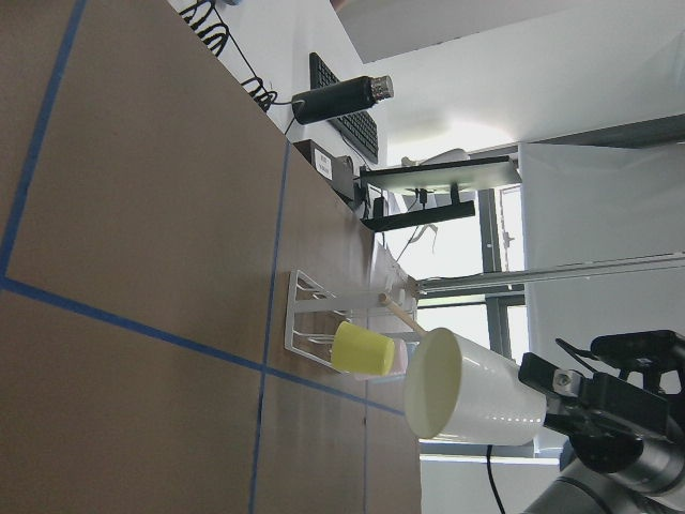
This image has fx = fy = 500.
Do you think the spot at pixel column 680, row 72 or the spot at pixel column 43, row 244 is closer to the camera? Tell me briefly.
Pretty sure it's the spot at pixel column 43, row 244.
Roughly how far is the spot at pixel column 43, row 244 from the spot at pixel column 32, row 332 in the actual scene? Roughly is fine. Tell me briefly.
77 millimeters or so.
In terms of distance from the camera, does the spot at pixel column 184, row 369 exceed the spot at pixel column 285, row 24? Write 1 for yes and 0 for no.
0
